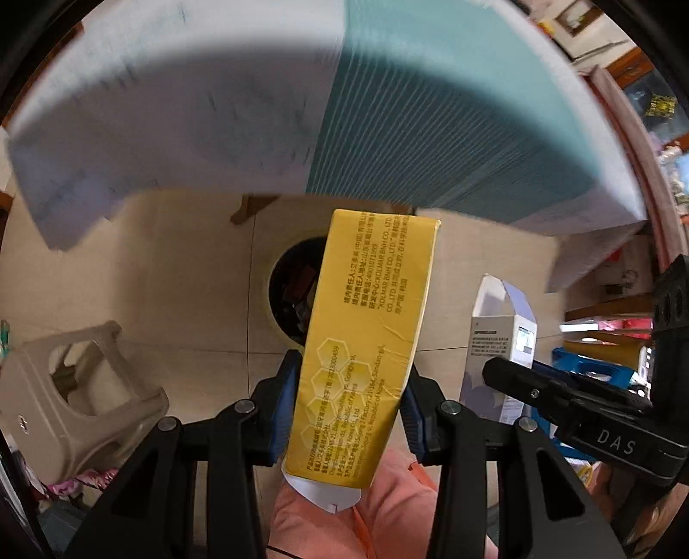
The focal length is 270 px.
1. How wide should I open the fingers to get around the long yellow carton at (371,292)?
1.4 inches
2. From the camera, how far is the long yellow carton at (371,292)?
3.4 inches
